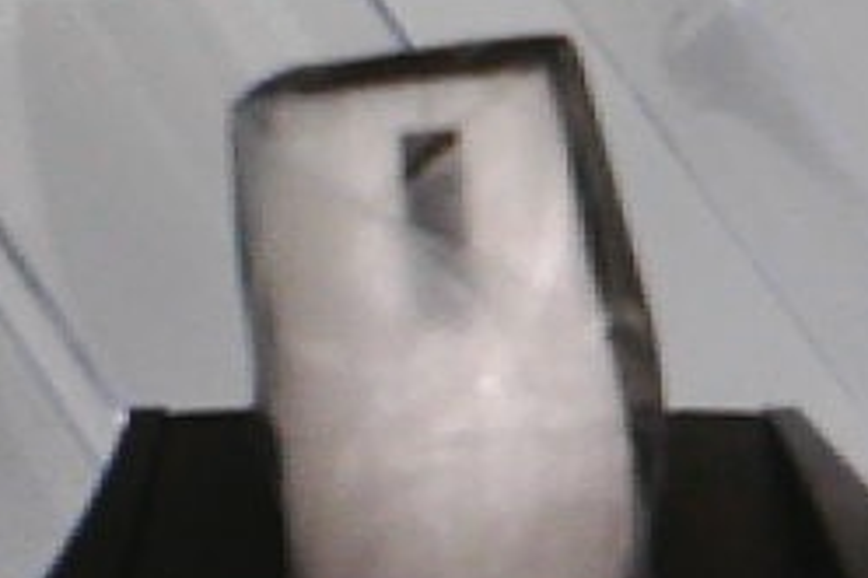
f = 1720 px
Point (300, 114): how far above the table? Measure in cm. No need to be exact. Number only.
20
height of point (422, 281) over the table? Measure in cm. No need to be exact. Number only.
20
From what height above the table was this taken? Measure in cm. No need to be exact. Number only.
30
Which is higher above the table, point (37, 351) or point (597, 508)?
point (597, 508)
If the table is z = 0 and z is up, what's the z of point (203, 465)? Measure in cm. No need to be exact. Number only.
18
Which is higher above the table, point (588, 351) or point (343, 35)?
point (588, 351)
